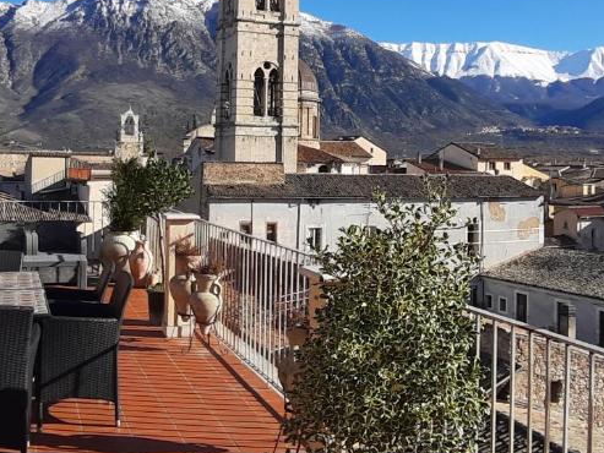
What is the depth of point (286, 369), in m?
4.395
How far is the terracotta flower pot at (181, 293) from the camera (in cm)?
695.3
